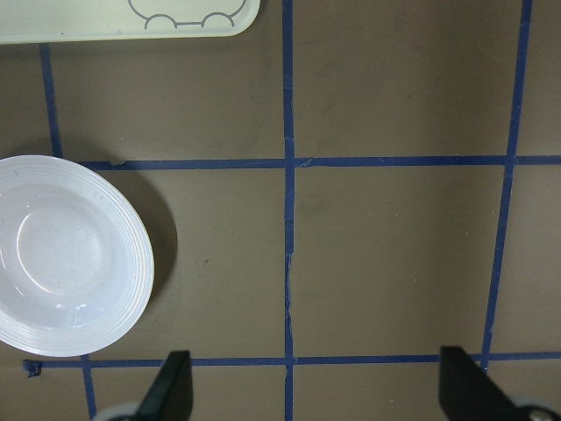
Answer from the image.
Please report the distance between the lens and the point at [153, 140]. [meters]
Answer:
0.429 meters
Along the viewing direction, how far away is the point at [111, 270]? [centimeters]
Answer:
45.2 centimeters
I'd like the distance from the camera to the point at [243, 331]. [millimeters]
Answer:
482 millimeters
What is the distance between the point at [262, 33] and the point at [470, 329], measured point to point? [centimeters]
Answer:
40.7 centimeters
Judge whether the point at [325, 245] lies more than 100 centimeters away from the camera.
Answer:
No
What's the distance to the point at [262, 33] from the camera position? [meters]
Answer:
0.405 meters
